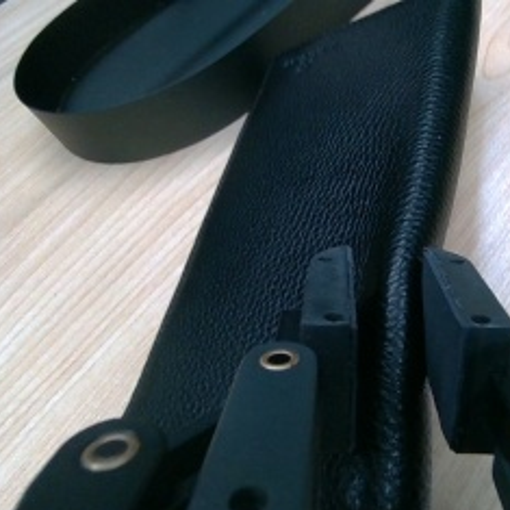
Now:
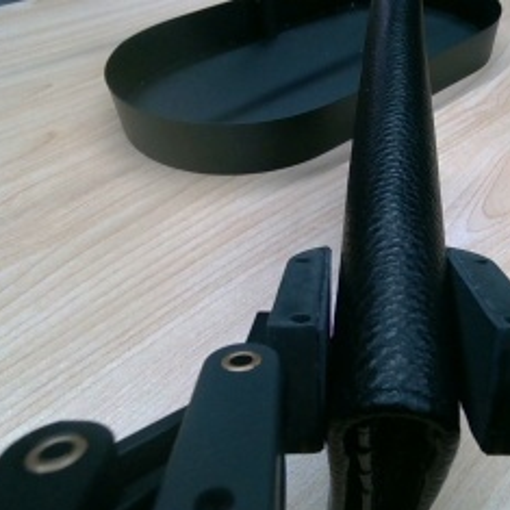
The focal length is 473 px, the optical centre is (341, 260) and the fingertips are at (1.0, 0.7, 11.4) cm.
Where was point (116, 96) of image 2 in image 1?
[34, 108]
